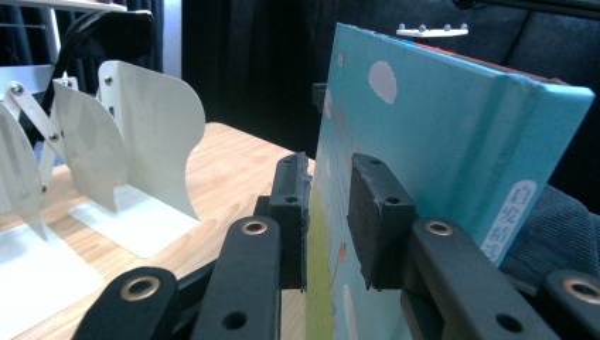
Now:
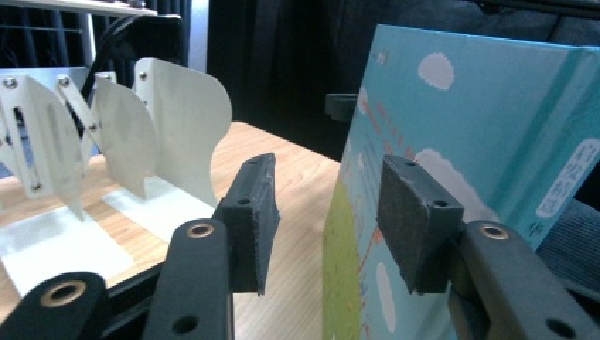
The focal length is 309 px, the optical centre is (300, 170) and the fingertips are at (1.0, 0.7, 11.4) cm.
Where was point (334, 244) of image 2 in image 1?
[312, 254]
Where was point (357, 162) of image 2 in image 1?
[326, 168]
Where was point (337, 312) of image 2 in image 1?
[315, 327]
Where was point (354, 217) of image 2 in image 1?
[325, 228]
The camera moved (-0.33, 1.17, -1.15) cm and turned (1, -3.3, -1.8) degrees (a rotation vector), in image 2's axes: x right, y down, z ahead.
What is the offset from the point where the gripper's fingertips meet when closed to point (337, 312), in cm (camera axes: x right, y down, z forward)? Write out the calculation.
Same point in image 1: (315, 327)
Lens distortion: small
With the camera's turn undone = (315, 327) rotated by (-1, 3.3, 1.8) degrees = (328, 335)
Parallax in y = 335 - 312 = 23 px
Pixels from centre = 335 - 170 = 165 px
Depth = (focal length * move down - pixels from centre * move ahead) / parallax = (309 * 1.17 - 165 * (-1.15)) / 23 = (361.53 - (-189.75)) / 23 = 551.28 / 23 = 24.0 cm
Right of the camera = (x - centre x) * depth / focal length = (337 - 300) * 24.0 / 309 = 2.9 cm
Down from the camera = (y - centre y) * depth / focal length = (312 - 170) * 24.0 / 309 = 11.0 cm
From the fingertips = (right, down, depth) - fingertips = (2.9, 11.0, 24.0) - (1.0, 0.7, 11.4) = (1.9, 10.3, 12.6) cm
Would closing now pinch that exact spot? no
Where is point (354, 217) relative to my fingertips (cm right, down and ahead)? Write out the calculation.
Same point in image 1: (325, 228)
Lens distortion: small
With the camera's turn undone = (325, 228) rotated by (-1, 3.3, 1.8) degrees = (341, 235)
Parallax in y = 235 - 217 = 18 px
Pixels from centre = 235 - 170 = 65 px
Depth = (focal length * move down - pixels from centre * move ahead) / parallax = (309 * 1.17 - 65 * (-1.15)) / 18 = (361.53 - (-74.75)) / 18 = 436.28 / 18 = 24.2 cm
Right of the camera = (x - centre x) * depth / focal length = (354 - 300) * 24.2 / 309 = 4.2 cm
Down from the camera = (y - centre y) * depth / focal length = (217 - 170) * 24.2 / 309 = 3.7 cm
From the fingertips = (right, down, depth) - fingertips = (4.2, 3.7, 24.2) - (1.0, 0.7, 11.4) = (3.2, 3.0, 12.8) cm
Would closing now pinch that exact spot? no
